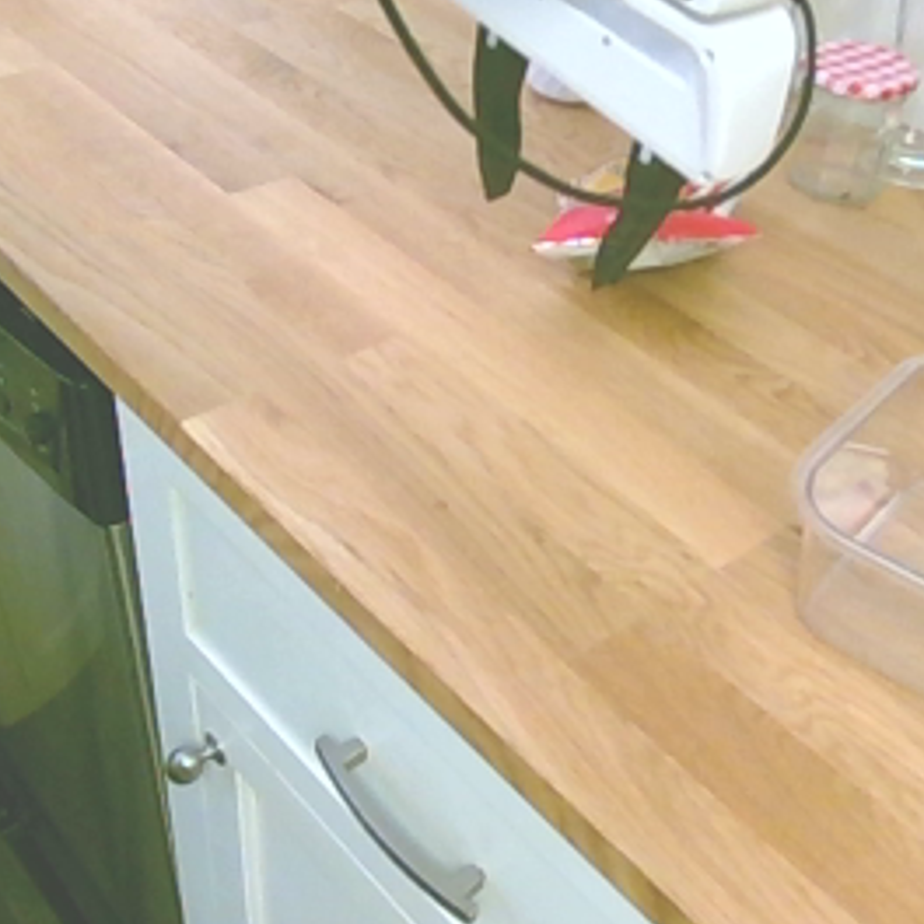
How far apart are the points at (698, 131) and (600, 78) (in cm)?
6.0
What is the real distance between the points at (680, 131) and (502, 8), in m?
0.12
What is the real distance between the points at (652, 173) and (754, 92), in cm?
7.1
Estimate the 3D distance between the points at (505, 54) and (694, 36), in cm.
14.1
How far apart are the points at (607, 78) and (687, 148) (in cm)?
5.3
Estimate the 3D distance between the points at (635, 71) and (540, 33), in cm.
6.1
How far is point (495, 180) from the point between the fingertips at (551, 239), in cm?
4.3
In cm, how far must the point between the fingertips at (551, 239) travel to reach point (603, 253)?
5.2
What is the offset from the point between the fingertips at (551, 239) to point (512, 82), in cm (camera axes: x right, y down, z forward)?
-1.8, -7.3, -3.5
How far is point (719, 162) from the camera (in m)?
0.57
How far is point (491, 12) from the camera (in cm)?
64.2
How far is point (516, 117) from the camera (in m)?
0.69
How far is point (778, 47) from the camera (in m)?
0.56
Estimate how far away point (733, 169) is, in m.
0.58
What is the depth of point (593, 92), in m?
0.61
